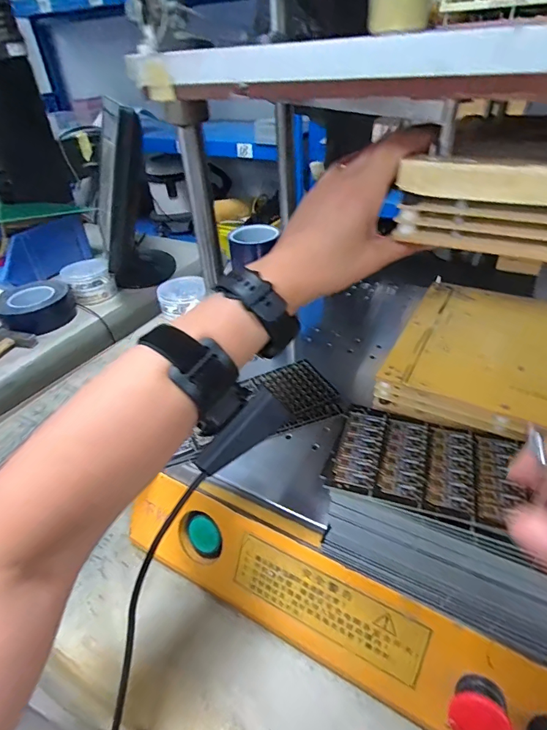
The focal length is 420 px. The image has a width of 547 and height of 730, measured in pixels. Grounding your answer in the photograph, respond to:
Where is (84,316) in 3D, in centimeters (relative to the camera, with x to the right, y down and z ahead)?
(-37.7, -9.6, 82.7)

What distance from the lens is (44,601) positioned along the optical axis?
0.21 metres

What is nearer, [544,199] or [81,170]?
[544,199]

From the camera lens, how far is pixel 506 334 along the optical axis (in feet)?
1.29

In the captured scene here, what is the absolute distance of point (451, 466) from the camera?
0.911 feet

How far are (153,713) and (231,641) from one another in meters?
0.07

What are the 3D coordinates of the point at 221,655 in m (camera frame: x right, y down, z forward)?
(-0.044, 0.242, 0.347)

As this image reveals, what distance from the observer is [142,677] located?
1.119ft

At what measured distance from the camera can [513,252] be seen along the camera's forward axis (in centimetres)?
25.6

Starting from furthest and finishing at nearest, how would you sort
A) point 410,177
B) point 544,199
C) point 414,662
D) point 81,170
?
point 81,170
point 414,662
point 410,177
point 544,199

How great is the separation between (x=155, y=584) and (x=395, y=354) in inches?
12.21

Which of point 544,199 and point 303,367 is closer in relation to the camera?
point 544,199

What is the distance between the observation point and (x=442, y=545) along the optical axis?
0.26 metres

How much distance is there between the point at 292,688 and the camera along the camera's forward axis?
0.33 m

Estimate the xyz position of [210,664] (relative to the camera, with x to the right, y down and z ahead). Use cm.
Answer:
(-5.2, 24.7, 34.2)

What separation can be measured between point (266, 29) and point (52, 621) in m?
0.56

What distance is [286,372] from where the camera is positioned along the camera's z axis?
50.0 centimetres

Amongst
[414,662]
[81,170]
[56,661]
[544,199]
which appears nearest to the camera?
[544,199]

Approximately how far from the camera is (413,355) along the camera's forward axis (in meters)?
0.37

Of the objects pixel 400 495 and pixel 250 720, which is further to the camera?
pixel 250 720

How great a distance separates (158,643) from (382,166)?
1.354ft

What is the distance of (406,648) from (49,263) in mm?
1071

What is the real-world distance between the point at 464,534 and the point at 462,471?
4.2cm
